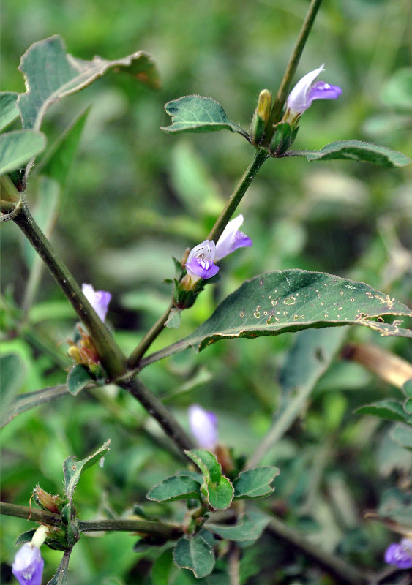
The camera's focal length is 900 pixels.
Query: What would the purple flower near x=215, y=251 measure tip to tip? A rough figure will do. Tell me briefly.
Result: Maybe 18 mm.
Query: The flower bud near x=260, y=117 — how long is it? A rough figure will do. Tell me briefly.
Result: About 13 mm, I think.
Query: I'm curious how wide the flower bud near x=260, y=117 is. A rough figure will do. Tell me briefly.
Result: About 4 mm.
